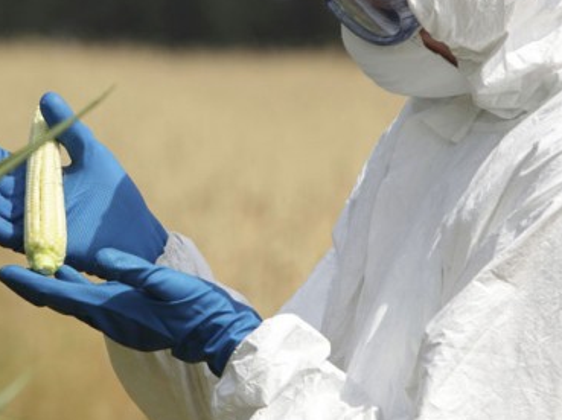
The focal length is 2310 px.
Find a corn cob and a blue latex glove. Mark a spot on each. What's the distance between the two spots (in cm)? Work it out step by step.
Corn cob: at (44, 204), depth: about 196.3 cm
Blue latex glove: at (143, 306), depth: about 186.5 cm
Gap across the image: about 11.7 cm
Depth gap = 196.3 - 186.5 = 9.8 cm
Straight-line distance = sqrt(gap across the image^2 + depth gap^2) = sqrt(11.7^2 + 9.8^2) = 15.3 cm
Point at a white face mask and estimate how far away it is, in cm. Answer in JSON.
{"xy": [407, 67], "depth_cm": 183.0}
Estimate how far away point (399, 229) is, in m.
1.861
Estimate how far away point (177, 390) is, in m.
1.982
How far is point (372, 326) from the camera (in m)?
1.791
